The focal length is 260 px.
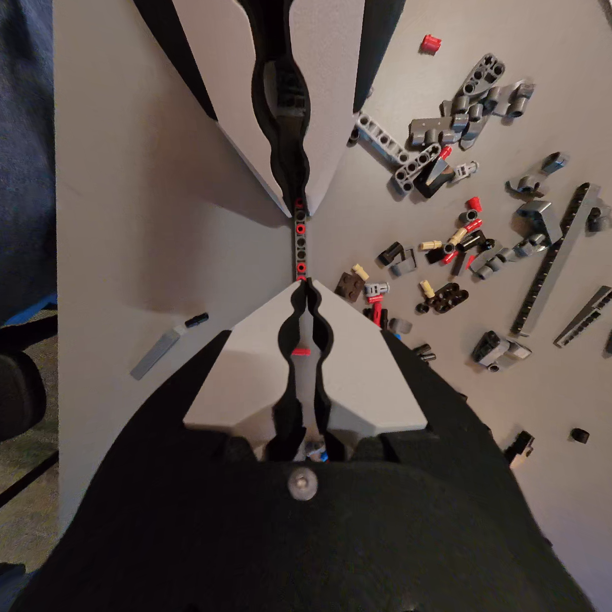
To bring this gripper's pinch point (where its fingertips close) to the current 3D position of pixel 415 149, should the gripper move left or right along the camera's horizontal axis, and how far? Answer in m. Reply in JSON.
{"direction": "right", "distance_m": 0.069}

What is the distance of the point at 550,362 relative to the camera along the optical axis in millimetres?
188

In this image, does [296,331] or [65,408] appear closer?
[296,331]

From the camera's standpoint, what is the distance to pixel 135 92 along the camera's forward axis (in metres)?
0.156

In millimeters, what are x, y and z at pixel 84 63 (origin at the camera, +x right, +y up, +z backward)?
(-132, 144, -153)

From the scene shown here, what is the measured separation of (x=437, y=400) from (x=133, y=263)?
194 millimetres

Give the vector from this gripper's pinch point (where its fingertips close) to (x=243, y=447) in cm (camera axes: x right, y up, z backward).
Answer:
(-1.5, -4.7, 9.4)

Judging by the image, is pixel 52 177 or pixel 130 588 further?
pixel 52 177

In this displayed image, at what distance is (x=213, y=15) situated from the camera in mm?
86

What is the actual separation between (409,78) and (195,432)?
8.31 inches

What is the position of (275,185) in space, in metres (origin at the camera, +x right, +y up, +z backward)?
(-0.016, 0.064, -0.137)

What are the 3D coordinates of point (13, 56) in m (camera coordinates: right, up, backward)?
(-0.158, 0.134, -0.138)

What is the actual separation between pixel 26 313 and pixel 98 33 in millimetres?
276

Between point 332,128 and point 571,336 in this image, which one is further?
point 571,336

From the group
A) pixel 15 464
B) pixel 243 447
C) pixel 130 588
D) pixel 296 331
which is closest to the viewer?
pixel 130 588

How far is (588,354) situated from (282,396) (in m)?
0.242

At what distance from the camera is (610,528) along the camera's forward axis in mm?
214

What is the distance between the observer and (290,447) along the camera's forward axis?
0.656ft

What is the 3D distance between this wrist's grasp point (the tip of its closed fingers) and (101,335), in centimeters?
15.6

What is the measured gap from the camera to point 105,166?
0.538 feet

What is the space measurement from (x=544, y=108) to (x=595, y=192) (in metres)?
0.061

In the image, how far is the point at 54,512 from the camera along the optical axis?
3.610 ft

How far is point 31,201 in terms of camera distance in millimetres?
156

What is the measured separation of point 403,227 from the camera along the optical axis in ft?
0.562

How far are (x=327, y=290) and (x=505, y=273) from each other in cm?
14.0

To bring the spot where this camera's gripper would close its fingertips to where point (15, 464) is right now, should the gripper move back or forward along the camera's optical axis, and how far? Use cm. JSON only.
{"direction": "forward", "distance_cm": 91.5}

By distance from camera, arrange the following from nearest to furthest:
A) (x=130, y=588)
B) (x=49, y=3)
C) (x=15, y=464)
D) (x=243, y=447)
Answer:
(x=130, y=588) < (x=243, y=447) < (x=49, y=3) < (x=15, y=464)
